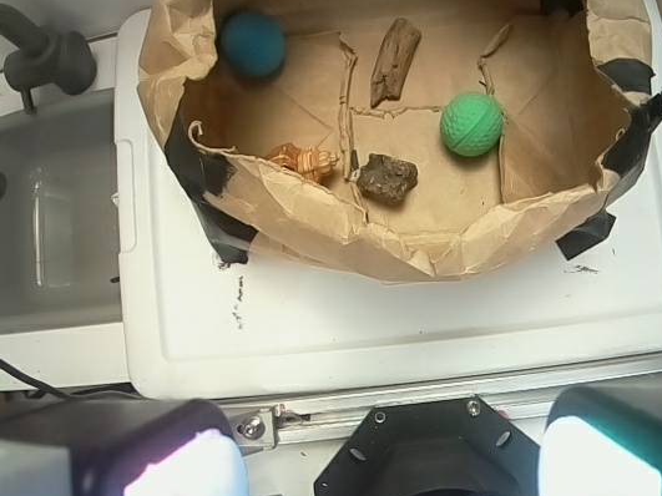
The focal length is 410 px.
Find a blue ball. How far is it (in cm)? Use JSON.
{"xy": [252, 44], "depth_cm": 26.0}
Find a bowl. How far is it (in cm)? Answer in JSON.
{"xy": [412, 256], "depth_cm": 15.1}
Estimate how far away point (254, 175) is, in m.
0.158
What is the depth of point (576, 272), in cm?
27.6
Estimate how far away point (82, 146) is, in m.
0.300
